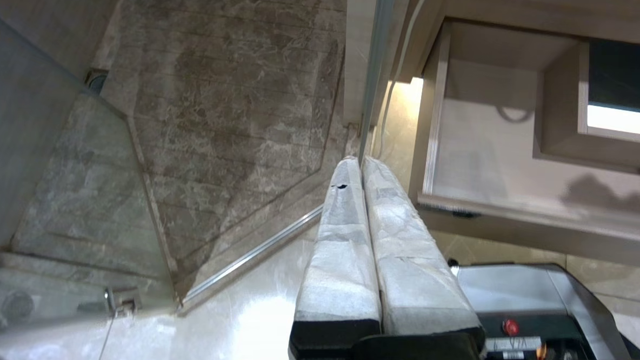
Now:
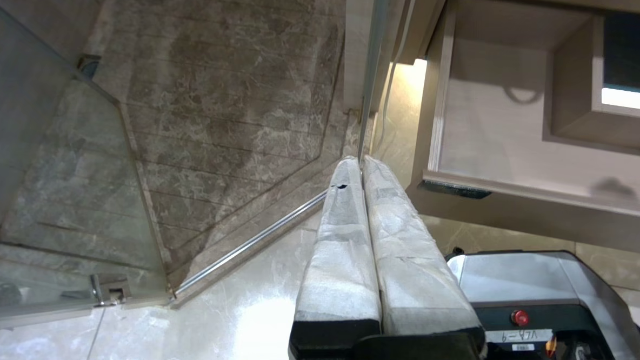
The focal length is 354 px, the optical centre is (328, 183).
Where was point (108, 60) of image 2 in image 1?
[115, 75]
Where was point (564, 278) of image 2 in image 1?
[552, 289]
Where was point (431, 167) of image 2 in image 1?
[425, 188]
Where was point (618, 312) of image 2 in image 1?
[603, 321]
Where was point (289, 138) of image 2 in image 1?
[291, 151]
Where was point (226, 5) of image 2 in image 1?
[229, 20]
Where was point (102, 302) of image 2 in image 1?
[116, 314]
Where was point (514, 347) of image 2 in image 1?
[505, 355]
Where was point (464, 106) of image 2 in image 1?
[458, 125]
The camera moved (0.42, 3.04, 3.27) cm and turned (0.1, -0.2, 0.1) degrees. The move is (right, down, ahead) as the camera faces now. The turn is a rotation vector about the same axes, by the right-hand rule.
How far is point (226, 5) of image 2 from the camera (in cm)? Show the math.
Same point in image 1: (229, 20)
Lens distortion: small
Corrected for the turn = (229, 20) rotated by (-0.1, 0.2, -0.1) degrees = (230, 21)
Shift in y = 21 − 5 = 16 px
Pixels from centre = 21 − 183 = -162 px
Depth = (focal length × move down − pixels from centre × move ahead) ÷ shift = (354 × 3.04 − (-162) × 3.27) ÷ 16 = (1076.16 − (-529.74)) ÷ 16 = 1605.9 ÷ 16 = 100.4 cm
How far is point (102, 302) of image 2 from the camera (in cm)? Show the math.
Same point in image 1: (116, 314)
Lens distortion: small
Corrected for the turn = (116, 314) rotated by (-0.1, 0.2, -0.1) degrees = (118, 315)
Shift in x = 118 − 102 = 16 px
Pixels from centre = 118 − 328 = -210 px
Depth = (focal length × move right − pixels from centre × move ahead) ÷ shift = (354 × 0.42 − (-210) × 3.27) ÷ 16 = (148.68 − (-686.7)) ÷ 16 = 835.38 ÷ 16 = 52.2 cm
